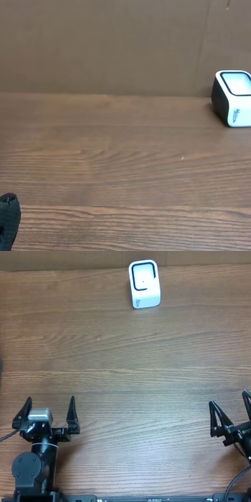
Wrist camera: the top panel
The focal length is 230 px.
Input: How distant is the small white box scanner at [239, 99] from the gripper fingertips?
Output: 44.1 centimetres
